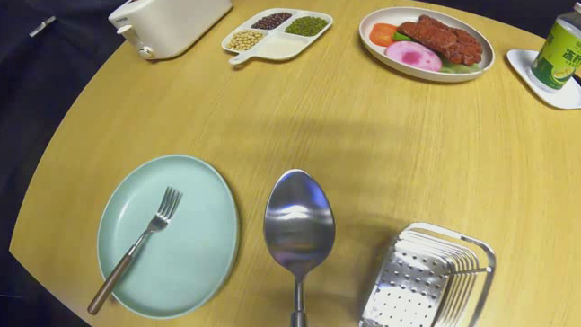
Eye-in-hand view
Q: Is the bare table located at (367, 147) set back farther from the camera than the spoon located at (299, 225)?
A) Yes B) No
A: A
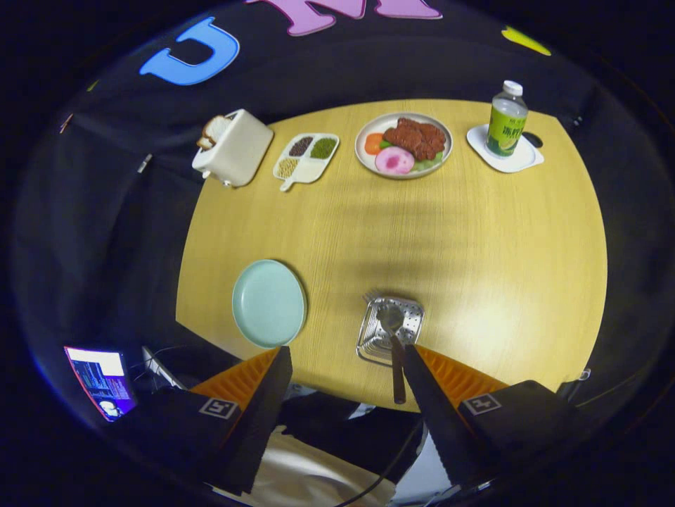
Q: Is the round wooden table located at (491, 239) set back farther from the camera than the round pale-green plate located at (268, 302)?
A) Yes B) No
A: B
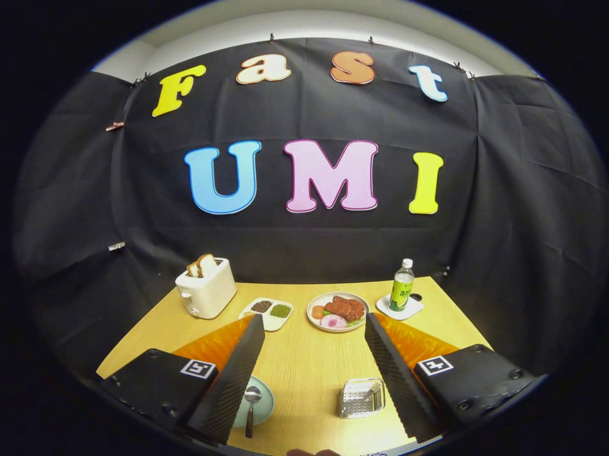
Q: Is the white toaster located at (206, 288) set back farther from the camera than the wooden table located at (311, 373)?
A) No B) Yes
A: B
